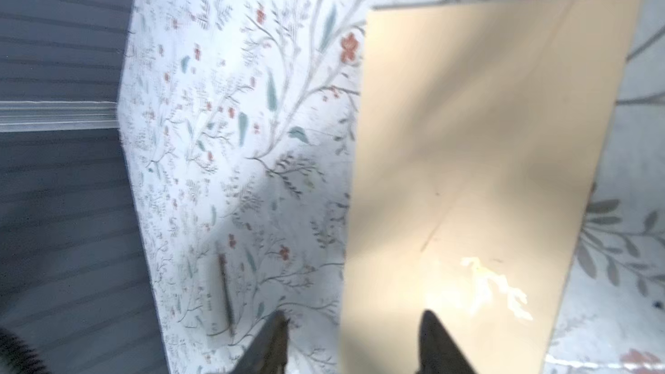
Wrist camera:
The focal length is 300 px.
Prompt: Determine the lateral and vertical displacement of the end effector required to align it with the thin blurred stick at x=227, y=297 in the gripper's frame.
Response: 14.2 centimeters left; 20.9 centimeters down

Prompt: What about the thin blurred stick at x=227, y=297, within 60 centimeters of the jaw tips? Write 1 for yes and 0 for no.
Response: 1

